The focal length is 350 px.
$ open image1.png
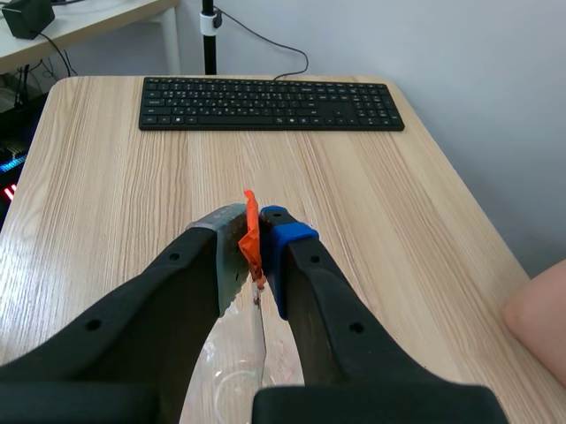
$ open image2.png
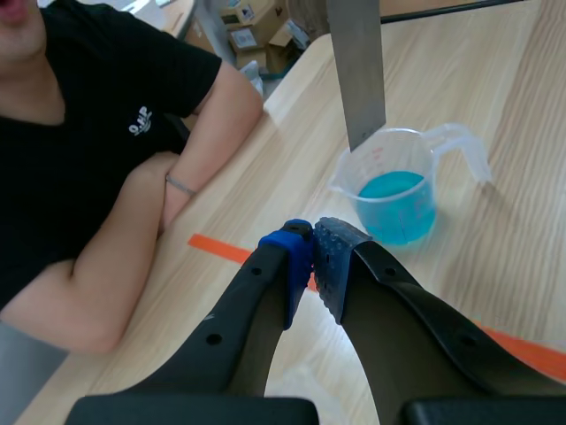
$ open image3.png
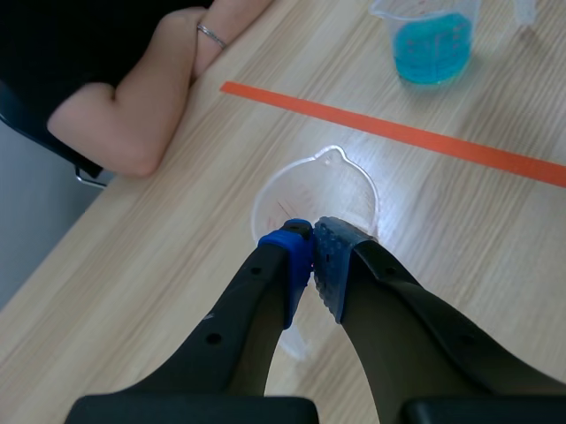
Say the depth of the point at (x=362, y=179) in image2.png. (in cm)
Around 37.1 cm.
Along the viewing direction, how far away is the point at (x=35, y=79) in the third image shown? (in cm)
I'd say 39.7 cm.
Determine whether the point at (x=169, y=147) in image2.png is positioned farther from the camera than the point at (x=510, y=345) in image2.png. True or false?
True
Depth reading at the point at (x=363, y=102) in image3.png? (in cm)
Depth: 39.2 cm.
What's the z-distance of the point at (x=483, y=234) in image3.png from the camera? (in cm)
Depth: 27.9 cm.
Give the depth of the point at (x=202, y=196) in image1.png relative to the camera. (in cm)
Maybe 43.7 cm.
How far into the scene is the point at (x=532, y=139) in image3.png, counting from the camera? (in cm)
It's roughly 29.9 cm from the lens.
